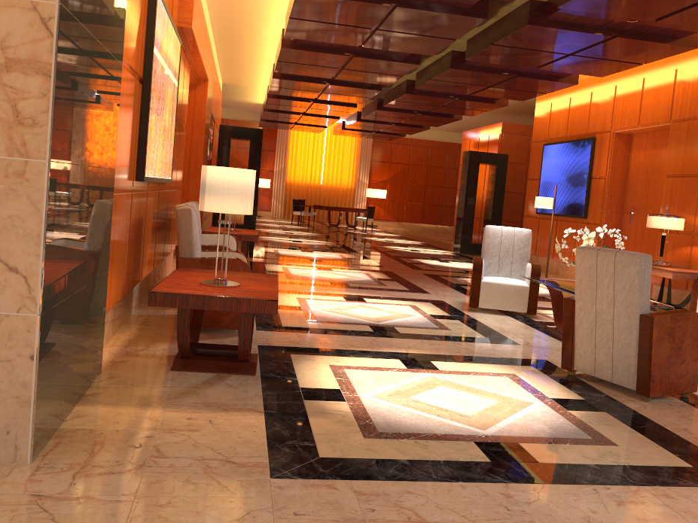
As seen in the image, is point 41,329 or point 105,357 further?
point 105,357

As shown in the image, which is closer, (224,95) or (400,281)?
(400,281)

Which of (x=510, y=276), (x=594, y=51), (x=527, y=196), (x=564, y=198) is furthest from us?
(x=527, y=196)

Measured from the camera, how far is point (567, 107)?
12931 millimetres

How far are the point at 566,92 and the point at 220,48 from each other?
24.6 feet

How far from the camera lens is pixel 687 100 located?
30.8 feet

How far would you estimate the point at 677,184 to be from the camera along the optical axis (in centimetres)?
953

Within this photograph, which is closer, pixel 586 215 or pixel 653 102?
pixel 653 102

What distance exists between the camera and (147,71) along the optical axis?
4.87 m

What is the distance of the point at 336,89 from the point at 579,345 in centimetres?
976

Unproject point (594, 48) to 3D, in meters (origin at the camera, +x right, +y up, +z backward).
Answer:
(3.09, 2.68, -8.31)

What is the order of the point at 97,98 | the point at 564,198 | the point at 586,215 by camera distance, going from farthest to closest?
the point at 564,198, the point at 586,215, the point at 97,98

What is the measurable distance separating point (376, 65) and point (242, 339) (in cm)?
756

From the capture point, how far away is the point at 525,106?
19.1 meters

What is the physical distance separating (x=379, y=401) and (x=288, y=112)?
1558 cm

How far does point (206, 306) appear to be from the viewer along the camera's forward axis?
149 inches

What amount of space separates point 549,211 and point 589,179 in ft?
5.05

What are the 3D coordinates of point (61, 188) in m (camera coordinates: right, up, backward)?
(-1.18, 0.30, -2.73)

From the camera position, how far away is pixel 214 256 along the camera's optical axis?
5732mm

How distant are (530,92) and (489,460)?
990 centimetres

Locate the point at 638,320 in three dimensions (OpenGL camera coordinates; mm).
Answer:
(1881, -385, -4353)

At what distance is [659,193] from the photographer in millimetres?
10529

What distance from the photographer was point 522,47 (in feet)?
28.1
